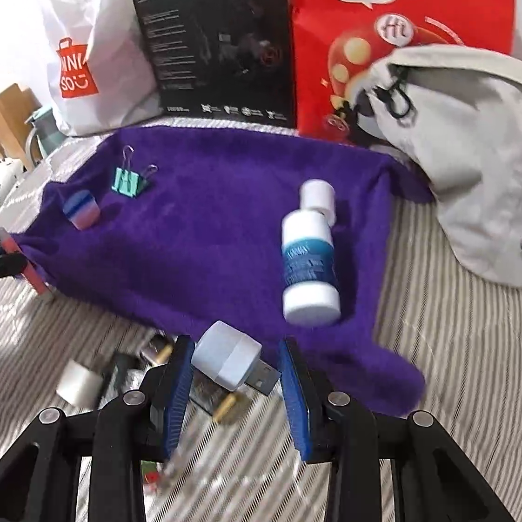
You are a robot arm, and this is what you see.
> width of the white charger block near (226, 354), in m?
I'd say 0.024 m.
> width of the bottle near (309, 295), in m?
I'd say 0.031 m.
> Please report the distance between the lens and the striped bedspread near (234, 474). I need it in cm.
Estimated at 14.5 cm.
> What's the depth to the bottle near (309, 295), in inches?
It's about 6.5 in away.
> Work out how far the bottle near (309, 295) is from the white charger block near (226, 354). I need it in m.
Around 0.076 m.
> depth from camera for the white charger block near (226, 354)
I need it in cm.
The white charger block near (226, 354) sits about 10.7 cm away.
